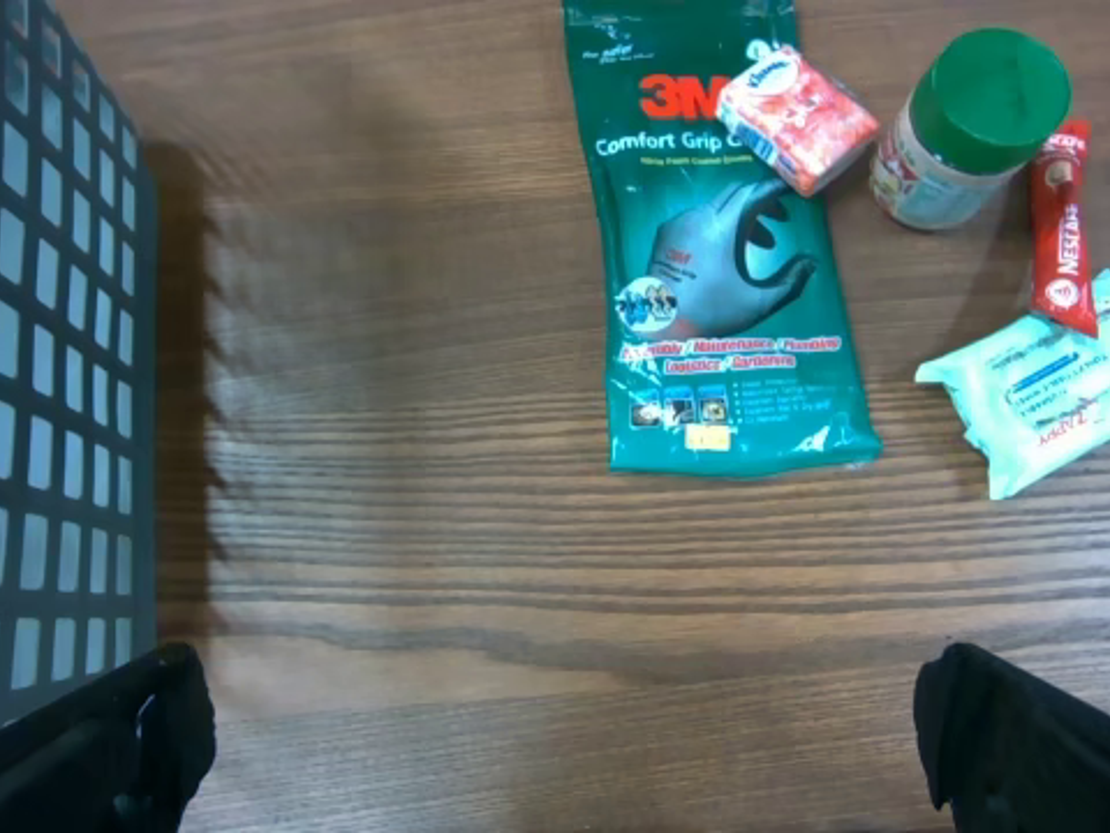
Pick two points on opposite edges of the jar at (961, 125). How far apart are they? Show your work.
True size: about 6.2 cm
Endpoints: (916, 87), (1014, 170)
Apparent size = sqrt((1014 - 916)^2 + (170 - 87)^2) = 128 px
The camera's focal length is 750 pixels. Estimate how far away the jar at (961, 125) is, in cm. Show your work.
Depth = focal length * true size / apparent size = 750 * 6.2 / 128 = 36.3 cm
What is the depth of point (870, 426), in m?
0.385
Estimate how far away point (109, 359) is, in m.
0.338
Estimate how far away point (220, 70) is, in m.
0.456
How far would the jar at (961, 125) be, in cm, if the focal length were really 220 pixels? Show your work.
Depth = focal length * true size / apparent size = 220 * 6.2 / 128 = 10.7 cm
